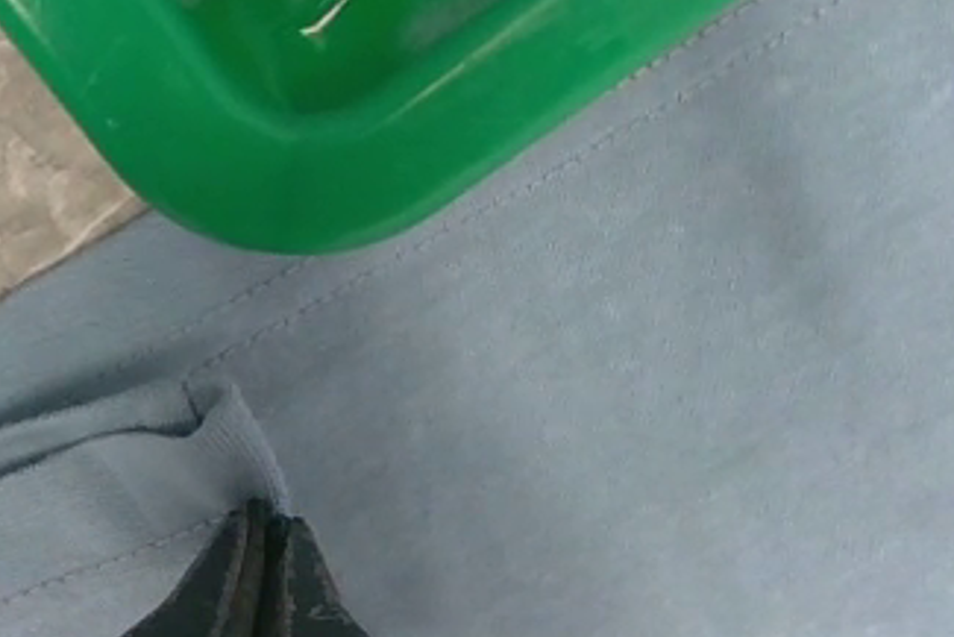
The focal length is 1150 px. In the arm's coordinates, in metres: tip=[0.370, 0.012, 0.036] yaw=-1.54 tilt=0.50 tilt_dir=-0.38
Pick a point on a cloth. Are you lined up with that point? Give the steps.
Cloth: at (808, 418)
Where the gripper would land: (247, 462)
Error right in the image ≈ 0.092 m
Error up in the image ≈ -0.001 m
Image right, in the arm's axes = (cos(yaw), sin(yaw)) = (cos(-1.54), sin(-1.54)) = (0.031, -1.000)
Image up, in the arm's axes = (-sin(yaw), cos(yaw)) = (1.000, 0.031)
Move = error right * image right + error up * image up = 0.092 * (0.031, -1.000) + (-0.001) * (1.000, 0.031) = (0.002, -0.092) m
Target = tip + move = (0.370, 0.012) + (0.002, -0.092) = (0.372, -0.080) m
Length of the move = sqrt(0.002^2 + (-0.092)^2) = 0.092 m
Lined up (within 0.02 m)? 0.092 >= 0.02, so no
